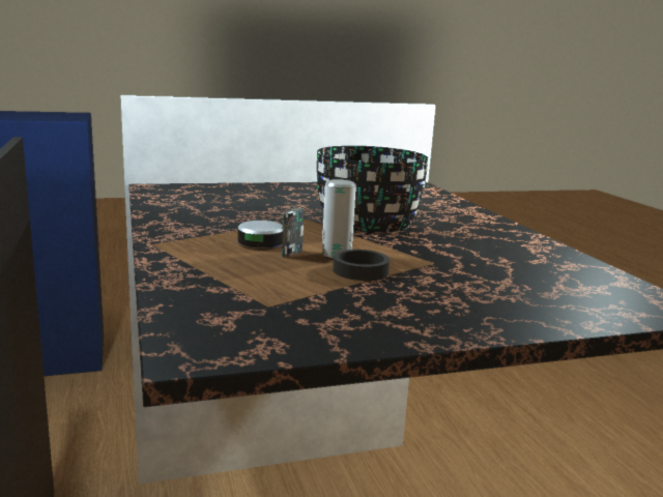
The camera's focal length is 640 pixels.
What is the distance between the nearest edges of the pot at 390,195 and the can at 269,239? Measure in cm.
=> 15
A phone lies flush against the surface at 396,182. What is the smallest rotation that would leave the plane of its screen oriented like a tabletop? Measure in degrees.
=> 87
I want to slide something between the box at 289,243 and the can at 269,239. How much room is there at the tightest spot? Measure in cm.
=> 3
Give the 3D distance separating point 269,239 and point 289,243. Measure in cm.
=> 5
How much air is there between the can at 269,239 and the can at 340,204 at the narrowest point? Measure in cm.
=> 8
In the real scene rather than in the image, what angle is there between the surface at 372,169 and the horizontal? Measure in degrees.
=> 90
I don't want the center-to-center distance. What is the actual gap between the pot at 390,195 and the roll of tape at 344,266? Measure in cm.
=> 19
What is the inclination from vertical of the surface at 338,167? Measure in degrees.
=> 1
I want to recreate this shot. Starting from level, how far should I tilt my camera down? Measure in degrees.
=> 17
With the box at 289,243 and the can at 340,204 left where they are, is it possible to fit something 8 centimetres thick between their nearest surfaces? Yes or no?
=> no
